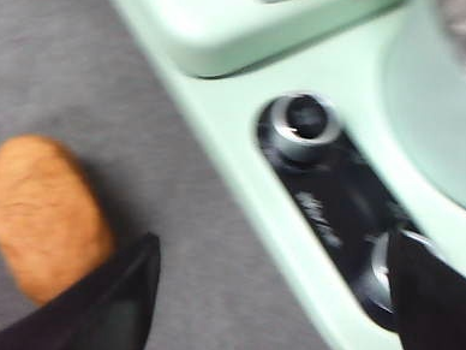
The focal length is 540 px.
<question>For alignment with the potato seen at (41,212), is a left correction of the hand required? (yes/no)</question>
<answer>yes</answer>
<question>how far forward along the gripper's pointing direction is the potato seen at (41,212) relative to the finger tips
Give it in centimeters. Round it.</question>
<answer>Roughly 13 centimeters ahead of the tips.</answer>
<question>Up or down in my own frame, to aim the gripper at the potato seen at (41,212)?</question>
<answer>The gripper should go down.</answer>
